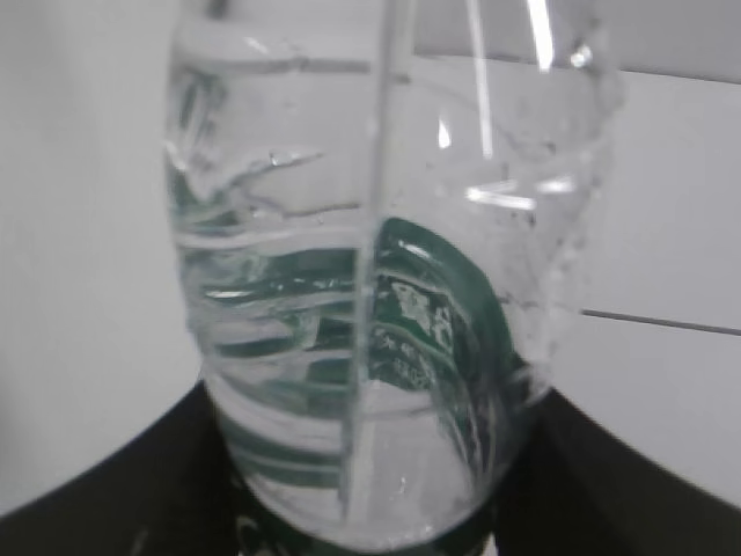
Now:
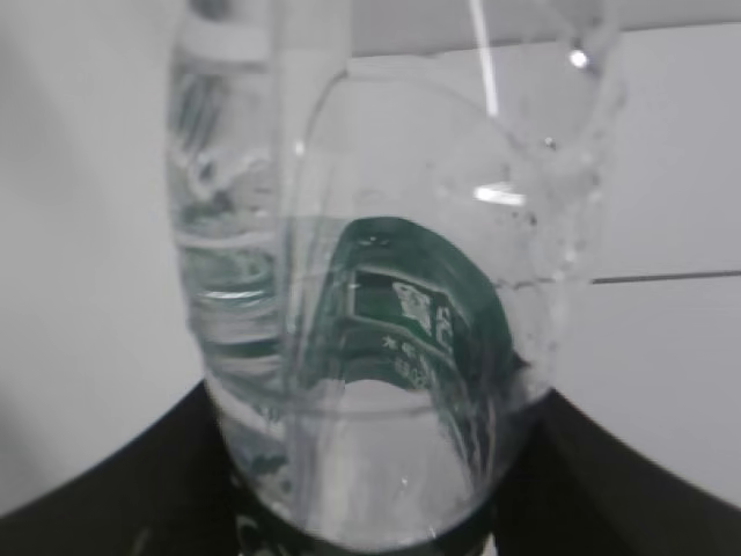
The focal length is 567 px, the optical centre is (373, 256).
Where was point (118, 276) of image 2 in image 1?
[99, 206]
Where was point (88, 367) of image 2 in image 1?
[51, 293]
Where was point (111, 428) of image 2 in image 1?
[60, 359]
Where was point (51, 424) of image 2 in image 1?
[4, 343]
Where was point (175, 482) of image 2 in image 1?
on the gripper
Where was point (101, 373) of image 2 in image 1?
[62, 301]
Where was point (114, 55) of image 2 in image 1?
out of view
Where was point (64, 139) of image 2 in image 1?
[77, 52]
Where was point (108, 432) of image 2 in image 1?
[56, 363]
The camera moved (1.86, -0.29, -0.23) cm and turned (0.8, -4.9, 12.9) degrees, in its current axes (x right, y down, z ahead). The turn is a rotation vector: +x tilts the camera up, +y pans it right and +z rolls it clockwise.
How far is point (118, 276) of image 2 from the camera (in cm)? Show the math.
Same point in image 1: (99, 206)
Lens distortion: small
With the camera's turn undone = (99, 206) rotated by (-0.8, 4.9, -12.9) degrees = (153, 270)
Shift in x = 153 - 118 = 35 px
Pixels from centre = 153 - 373 = -220 px
Depth = (focal length * move right - pixels from centre * move ahead) / shift = (567 * 1.86 - (-220) * (-0.23)) / 35 = (1054.62 - 50.6) / 35 = 1004.02 / 35 = 28.7 cm
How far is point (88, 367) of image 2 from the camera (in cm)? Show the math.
Same point in image 1: (51, 293)
Lens distortion: small
With the camera's turn undone = (51, 293) rotated by (-0.8, 4.9, -12.9) degrees = (128, 362)
Shift in x = 128 - 88 = 40 px
Pixels from centre = 128 - 373 = -245 px
Depth = (focal length * move right - pixels from centre * move ahead) / shift = (567 * 1.86 - (-245) * (-0.23)) / 40 = (1054.62 - 56.35) / 40 = 998.27 / 40 = 25.0 cm
